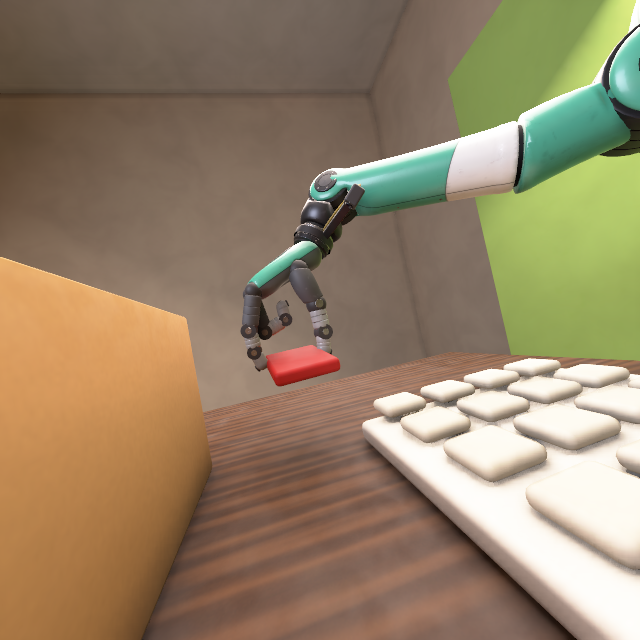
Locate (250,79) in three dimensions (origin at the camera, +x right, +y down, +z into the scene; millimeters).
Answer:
(-688, -2380, 2666)

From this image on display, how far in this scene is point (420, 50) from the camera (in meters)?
2.23

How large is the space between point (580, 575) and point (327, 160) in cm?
335.7

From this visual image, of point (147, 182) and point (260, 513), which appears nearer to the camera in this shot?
point (260, 513)

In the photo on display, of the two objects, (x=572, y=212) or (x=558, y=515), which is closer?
(x=558, y=515)

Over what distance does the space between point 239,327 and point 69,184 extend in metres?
1.95

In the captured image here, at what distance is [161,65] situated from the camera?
2.38 metres

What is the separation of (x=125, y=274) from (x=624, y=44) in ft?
9.79

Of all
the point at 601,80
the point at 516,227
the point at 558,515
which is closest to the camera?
the point at 558,515

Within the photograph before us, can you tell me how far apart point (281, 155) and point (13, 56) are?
2146 mm

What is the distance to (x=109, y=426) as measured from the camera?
15.0 centimetres

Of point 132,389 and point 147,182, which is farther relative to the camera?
point 147,182

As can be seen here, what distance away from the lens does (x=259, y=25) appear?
2.23 meters

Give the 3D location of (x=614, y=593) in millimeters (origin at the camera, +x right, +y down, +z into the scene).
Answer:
(114, 106, 104)

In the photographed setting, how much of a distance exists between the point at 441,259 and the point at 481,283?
0.48m

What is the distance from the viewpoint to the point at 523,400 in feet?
0.90

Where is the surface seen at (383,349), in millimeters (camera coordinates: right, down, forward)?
(676, 314, 2869)

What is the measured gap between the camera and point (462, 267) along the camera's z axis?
7.307ft

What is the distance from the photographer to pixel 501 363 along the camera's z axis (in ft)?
1.95

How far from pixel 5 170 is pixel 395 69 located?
11.834 feet

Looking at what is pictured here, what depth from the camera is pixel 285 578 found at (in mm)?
168

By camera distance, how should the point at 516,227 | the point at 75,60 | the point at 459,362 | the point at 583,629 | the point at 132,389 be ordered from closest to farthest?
the point at 583,629, the point at 132,389, the point at 459,362, the point at 516,227, the point at 75,60

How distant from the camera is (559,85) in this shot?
2.644ft
